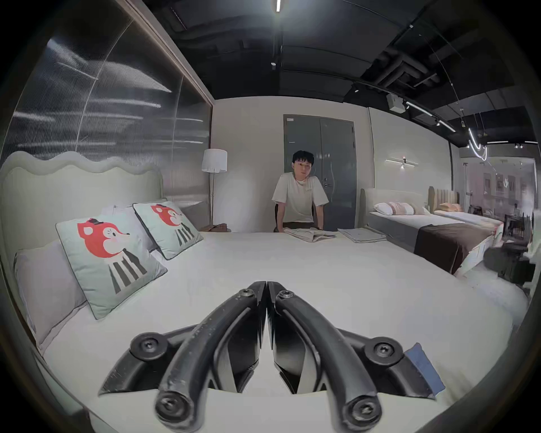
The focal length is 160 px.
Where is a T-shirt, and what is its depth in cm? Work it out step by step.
Position in the image: (297, 194)
Endpoints: (272, 197), (326, 197)
Size in the image = 326 − 272 = 54 px
Physical size ≈ 52.3 cm
Distance from the camera = focal length × physical size ÷ size in the image = 160 × 52.3 ÷ 54 = 155.0 cm
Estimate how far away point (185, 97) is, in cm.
159.9
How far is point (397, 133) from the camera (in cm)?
259.1
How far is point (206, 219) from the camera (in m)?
2.579
